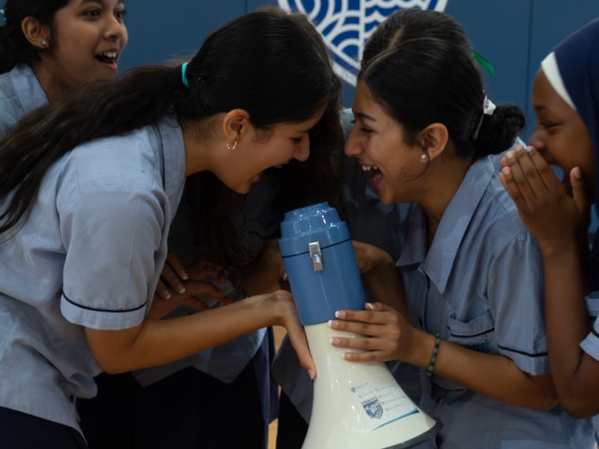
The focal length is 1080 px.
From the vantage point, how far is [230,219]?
2216 mm

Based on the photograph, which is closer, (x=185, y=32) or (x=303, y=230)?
(x=303, y=230)

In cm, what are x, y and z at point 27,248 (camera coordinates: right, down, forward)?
(-44, 4, 178)

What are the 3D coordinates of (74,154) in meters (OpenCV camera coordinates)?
(-0.36, -0.11, 1.77)

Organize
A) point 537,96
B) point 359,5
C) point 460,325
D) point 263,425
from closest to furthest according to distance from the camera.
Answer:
1. point 537,96
2. point 460,325
3. point 263,425
4. point 359,5

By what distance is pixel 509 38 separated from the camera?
935 centimetres

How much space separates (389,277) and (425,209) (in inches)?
5.8

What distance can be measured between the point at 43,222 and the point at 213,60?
39 cm

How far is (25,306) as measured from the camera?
1840 mm

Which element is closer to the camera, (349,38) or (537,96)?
(537,96)

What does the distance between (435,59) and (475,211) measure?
28 cm

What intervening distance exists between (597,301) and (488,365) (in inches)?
10.3

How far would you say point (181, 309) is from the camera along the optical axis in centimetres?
231

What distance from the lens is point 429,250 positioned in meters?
2.00

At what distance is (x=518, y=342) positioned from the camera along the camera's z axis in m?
1.80

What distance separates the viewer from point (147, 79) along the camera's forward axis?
6.21 feet

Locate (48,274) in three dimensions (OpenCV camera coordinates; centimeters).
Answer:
(-41, 8, 178)

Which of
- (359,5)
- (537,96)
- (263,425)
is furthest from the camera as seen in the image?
(359,5)

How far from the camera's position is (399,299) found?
2.05 metres

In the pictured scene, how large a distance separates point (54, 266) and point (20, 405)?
0.24 meters

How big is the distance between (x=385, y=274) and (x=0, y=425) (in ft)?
2.43

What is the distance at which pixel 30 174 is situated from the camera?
5.88 ft
